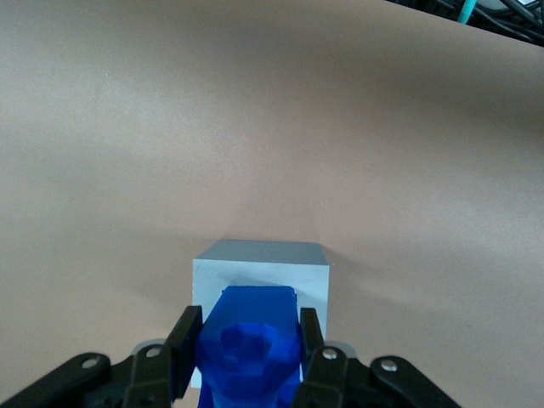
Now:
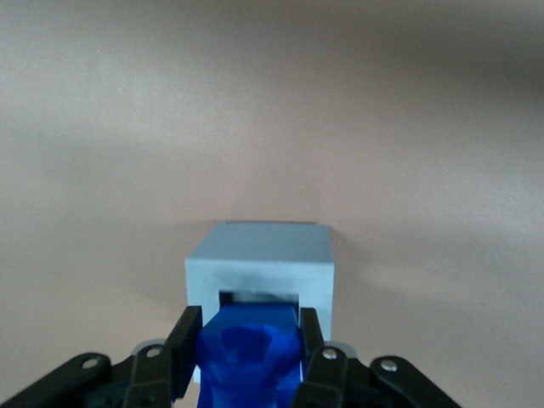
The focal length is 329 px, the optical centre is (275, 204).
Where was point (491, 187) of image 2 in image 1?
[476, 214]
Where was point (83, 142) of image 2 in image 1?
[87, 161]
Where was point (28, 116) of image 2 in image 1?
[34, 134]
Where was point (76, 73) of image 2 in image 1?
[84, 95]
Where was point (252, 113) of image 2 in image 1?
[252, 138]
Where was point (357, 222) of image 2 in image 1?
[350, 245]
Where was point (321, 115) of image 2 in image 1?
[318, 142]
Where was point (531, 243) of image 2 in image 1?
[513, 268]
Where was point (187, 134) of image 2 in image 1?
[189, 157]
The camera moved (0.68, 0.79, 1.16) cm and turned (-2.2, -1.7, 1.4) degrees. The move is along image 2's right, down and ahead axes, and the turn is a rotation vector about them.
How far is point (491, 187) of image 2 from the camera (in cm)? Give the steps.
In image 1: (476, 214)
Lens distortion: small
Without the rotation = (476, 214) rotated by (2.2, 1.7, -1.4) degrees = (490, 196)
Disparity in y = 196 - 187 = 9 px, too small to triangulate
Depth ≈ 26.5 cm
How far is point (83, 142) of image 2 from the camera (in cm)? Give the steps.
In image 1: (87, 161)
Lens distortion: small
Without the rotation = (87, 161) rotated by (2.2, 1.7, -1.4) degrees = (98, 153)
Disparity in x = 98 - 83 = 15 px
Pixels from centre = 98 - 275 = -177 px
Depth = (focal length * move right - pixels from centre * move ahead) / disparity = (329 * 0.68 - (-177) * 1.16) / 15 = (223.72 - (-205.32)) / 15 = 429.04 / 15 = 28.6 cm
